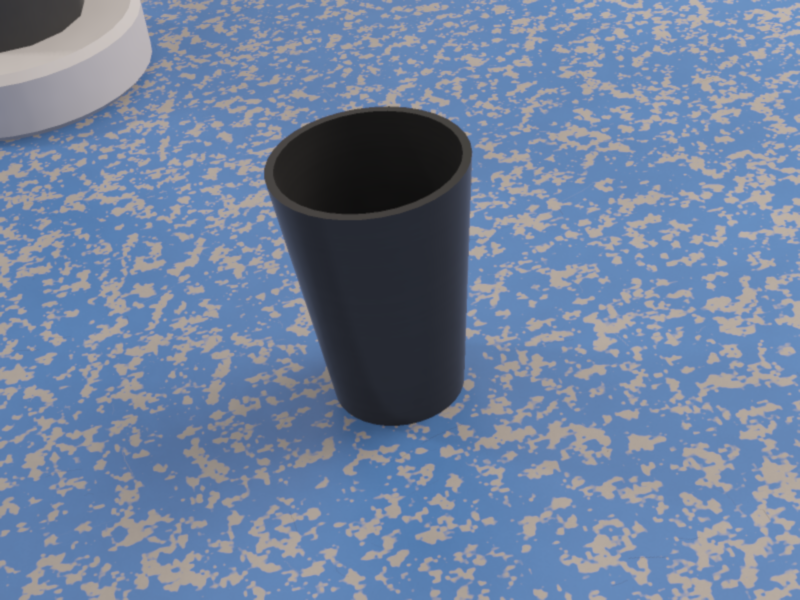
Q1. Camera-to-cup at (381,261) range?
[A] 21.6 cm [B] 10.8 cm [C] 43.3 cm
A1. [C]

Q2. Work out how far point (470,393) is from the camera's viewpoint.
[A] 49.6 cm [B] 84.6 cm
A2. [A]

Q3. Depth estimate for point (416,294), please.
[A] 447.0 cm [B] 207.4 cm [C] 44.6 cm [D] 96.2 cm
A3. [C]

